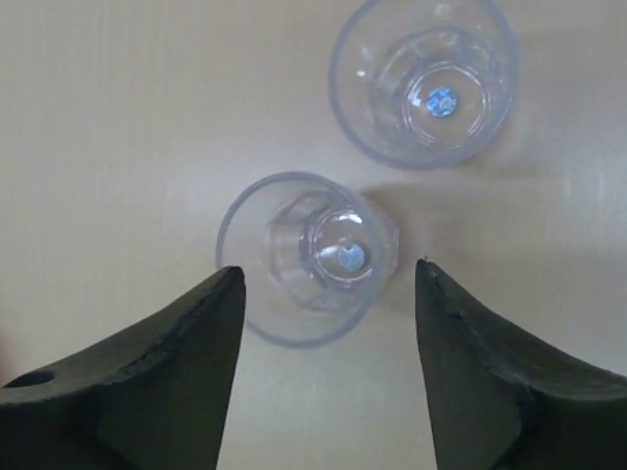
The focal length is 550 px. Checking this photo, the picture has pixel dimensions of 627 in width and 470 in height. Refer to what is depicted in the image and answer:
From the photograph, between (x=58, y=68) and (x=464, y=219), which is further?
(x=58, y=68)

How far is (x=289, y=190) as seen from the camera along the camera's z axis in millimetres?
264

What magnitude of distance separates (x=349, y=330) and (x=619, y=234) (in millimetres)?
127

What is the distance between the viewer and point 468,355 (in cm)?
8.7

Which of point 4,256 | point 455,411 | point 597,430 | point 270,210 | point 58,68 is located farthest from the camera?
point 4,256

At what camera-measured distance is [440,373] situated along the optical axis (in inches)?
4.46

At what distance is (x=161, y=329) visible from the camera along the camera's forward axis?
0.330 ft

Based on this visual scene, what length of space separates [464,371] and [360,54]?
7.24 inches

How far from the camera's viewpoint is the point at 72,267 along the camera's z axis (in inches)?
12.79

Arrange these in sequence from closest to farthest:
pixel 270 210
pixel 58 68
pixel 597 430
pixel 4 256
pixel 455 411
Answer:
pixel 597 430
pixel 455 411
pixel 270 210
pixel 58 68
pixel 4 256

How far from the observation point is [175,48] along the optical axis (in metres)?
0.290

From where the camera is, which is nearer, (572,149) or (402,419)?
(572,149)

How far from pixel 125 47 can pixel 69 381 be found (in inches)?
10.49

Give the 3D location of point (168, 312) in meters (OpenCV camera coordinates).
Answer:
(-0.028, 0.015, 0.110)

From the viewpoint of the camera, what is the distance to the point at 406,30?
0.231 m

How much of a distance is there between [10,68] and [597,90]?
0.327m

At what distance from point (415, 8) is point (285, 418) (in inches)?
8.03

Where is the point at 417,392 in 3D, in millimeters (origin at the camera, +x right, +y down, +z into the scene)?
(48, 73, 253)

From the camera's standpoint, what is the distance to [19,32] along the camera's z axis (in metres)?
0.330

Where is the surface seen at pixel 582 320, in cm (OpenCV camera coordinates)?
(11.3, 3.6, 22.4)

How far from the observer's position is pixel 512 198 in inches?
9.10

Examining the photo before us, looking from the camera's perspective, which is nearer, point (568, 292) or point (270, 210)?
point (568, 292)

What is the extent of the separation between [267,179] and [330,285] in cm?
6.0
